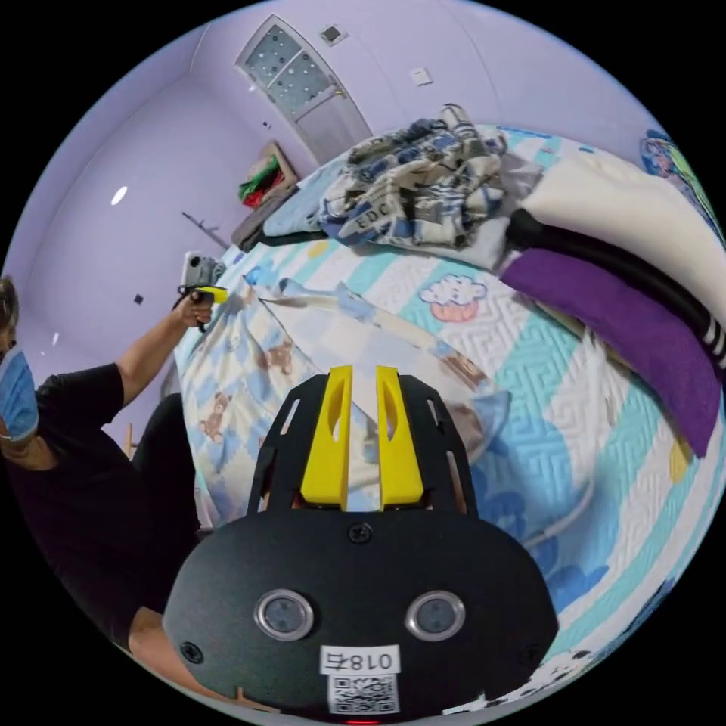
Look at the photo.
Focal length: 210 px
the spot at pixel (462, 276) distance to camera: 23.9 cm
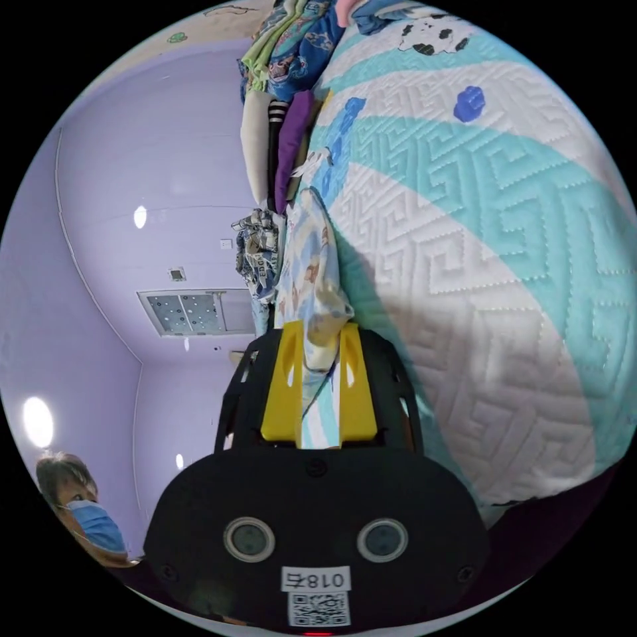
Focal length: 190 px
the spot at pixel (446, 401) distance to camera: 7.8 cm
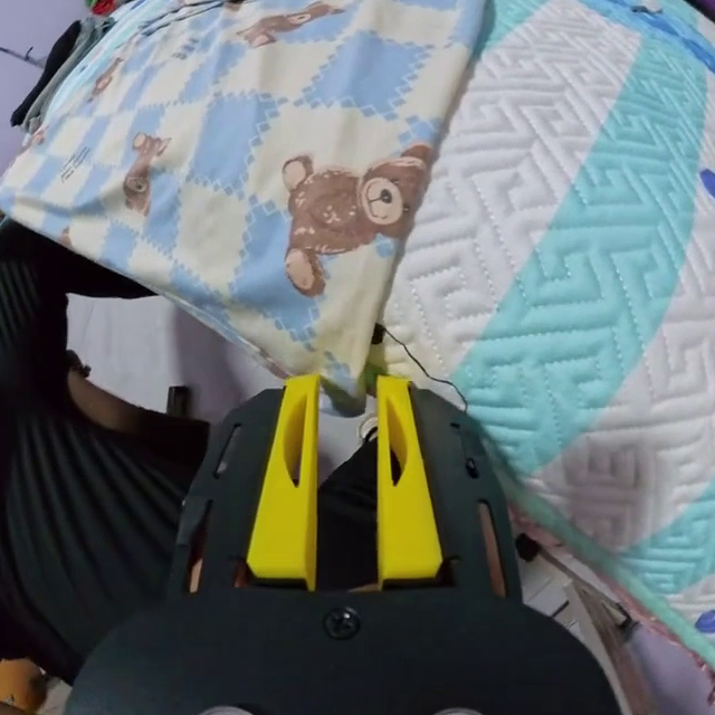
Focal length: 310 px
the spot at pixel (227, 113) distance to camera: 16.1 cm
